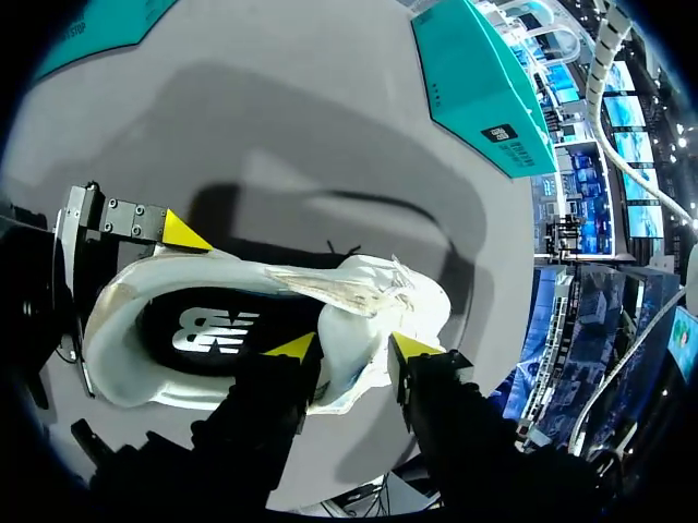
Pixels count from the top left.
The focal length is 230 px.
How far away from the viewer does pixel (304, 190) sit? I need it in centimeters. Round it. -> 20 centimeters.
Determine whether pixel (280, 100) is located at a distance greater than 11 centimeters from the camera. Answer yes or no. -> Yes.
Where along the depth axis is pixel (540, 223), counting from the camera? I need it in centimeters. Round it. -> 359 centimeters.
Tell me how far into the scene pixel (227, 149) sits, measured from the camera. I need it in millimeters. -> 157 millimeters.
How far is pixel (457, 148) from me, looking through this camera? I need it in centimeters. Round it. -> 33 centimeters.
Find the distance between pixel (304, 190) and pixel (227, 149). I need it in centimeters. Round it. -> 8 centimeters.
